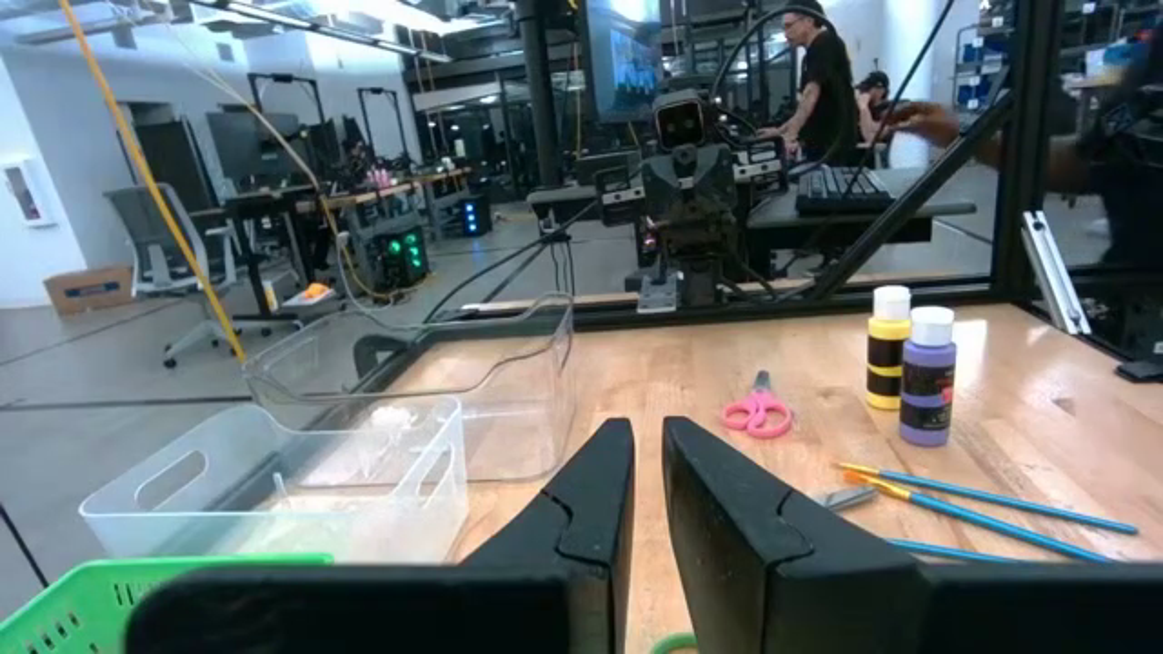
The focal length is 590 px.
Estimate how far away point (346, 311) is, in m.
4.06
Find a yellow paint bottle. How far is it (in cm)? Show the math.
Position in the image: (891, 326)
Edges: (886, 409), (892, 286)
Size in pixels = sqrt((892 - 886)^2 + (409 - 286)^2) = 123 px
Actual size ≈ 10.3 cm
Depth = focal length * actual size / size in pixels = 590 * 10.3 / 123 = 49.4 cm
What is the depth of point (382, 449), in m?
0.46
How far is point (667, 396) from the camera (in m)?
0.56
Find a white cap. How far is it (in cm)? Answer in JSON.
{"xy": [931, 317], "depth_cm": 40.6}
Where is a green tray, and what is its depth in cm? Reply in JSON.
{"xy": [75, 618], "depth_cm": 30.6}
